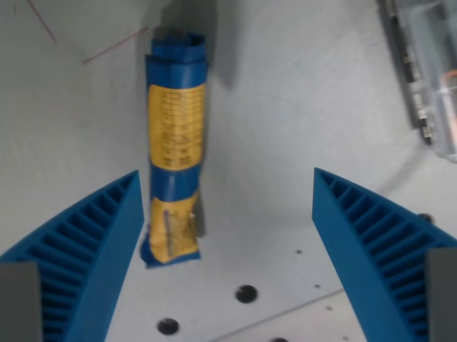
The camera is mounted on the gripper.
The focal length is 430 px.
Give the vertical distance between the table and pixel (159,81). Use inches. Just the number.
1.2
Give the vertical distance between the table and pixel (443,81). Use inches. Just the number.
0.7
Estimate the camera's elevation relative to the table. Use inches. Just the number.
10.6
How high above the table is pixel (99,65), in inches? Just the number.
0.0
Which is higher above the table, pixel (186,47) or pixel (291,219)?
pixel (186,47)
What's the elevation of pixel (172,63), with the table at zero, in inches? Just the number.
1.4
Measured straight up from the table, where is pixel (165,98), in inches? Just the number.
1.3
